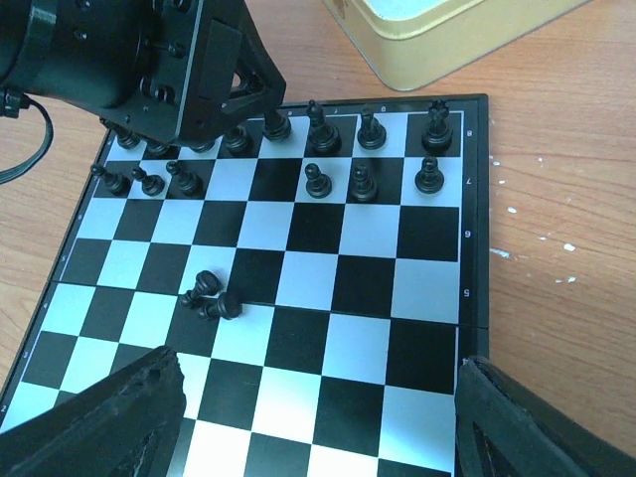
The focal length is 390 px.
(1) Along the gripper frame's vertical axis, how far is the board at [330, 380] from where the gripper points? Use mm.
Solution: 79 millimetres down.
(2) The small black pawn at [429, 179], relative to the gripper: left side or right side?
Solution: Right.
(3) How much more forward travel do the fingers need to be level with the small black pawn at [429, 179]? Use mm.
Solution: 133 millimetres.
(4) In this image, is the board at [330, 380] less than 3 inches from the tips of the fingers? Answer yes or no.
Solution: No.
